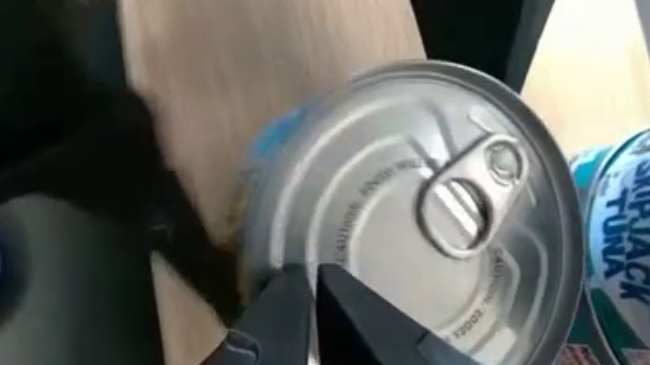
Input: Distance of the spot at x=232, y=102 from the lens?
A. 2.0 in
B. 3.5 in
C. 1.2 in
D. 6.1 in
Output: D.
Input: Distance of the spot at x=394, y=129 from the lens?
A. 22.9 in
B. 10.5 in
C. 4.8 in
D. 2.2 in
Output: C.
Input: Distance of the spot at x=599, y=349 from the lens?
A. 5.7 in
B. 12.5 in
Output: A.
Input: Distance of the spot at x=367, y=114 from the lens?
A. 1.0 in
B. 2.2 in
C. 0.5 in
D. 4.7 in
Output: D.
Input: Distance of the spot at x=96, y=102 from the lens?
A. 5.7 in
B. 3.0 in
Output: B.
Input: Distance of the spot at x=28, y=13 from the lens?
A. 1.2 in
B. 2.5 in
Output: B.
